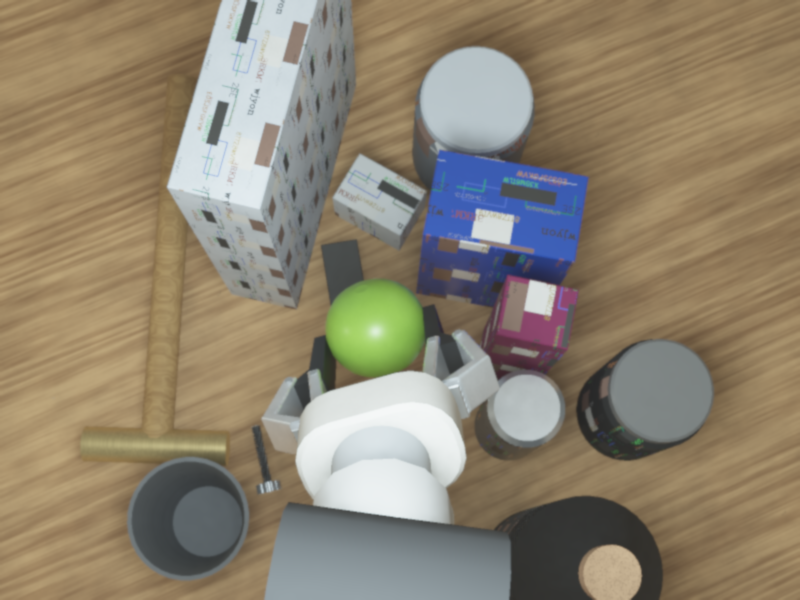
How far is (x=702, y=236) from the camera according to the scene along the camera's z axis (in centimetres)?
98.6

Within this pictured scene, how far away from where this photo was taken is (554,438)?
952mm

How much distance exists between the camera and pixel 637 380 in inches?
32.32

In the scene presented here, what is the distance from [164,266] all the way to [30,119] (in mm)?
179

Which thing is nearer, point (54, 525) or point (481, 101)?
point (481, 101)

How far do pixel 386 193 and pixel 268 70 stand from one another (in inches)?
9.98

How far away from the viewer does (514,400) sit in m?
0.82

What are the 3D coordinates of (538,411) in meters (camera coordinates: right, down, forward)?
(0.094, 0.076, 0.821)

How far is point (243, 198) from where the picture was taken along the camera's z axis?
2.240 feet

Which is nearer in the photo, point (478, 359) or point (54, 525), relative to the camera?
point (478, 359)

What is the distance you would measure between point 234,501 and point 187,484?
1.65 inches

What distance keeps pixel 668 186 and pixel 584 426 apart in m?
0.22

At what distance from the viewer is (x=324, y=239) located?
3.222 feet

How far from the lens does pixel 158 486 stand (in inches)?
34.32

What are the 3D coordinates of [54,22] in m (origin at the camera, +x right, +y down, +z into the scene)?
(-0.290, -0.233, 1.017)

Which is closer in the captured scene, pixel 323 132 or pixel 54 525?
pixel 323 132

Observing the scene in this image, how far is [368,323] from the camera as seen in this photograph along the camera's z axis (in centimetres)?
69.3
